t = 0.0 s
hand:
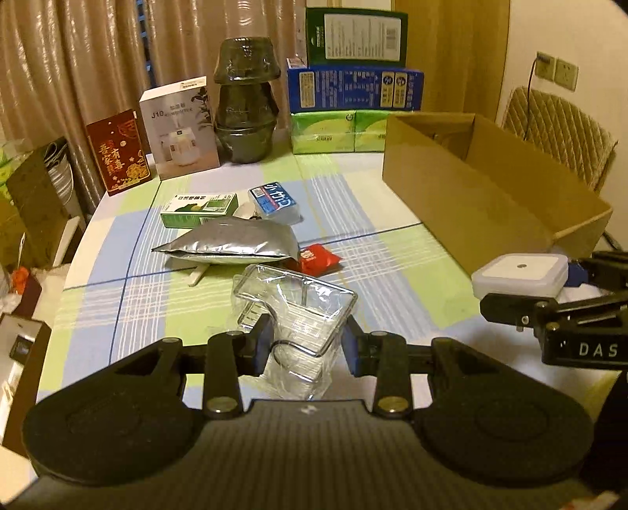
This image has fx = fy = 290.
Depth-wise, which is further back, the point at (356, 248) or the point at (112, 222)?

the point at (112, 222)

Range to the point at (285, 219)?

40.6 centimeters

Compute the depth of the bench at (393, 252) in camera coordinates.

36.9 centimeters

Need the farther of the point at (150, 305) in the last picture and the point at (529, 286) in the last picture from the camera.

the point at (150, 305) in the last picture

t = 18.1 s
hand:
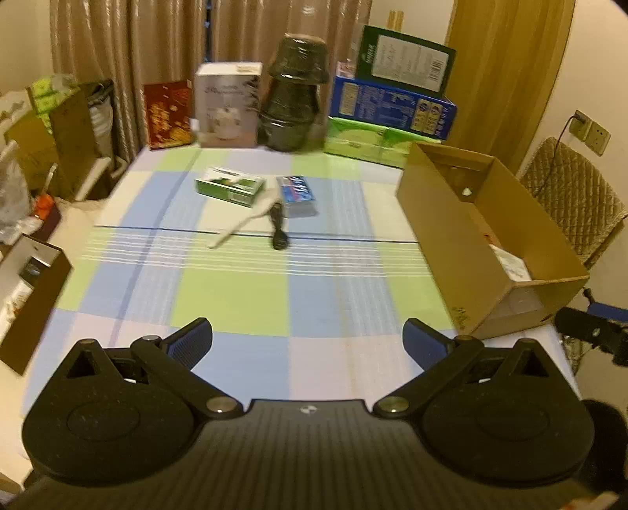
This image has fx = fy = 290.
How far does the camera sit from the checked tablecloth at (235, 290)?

36.2 centimeters

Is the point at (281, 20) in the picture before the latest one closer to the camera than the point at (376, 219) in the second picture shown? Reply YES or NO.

NO

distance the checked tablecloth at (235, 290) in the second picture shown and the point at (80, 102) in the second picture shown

119.6 centimeters

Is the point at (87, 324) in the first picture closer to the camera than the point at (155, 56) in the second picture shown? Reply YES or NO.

YES

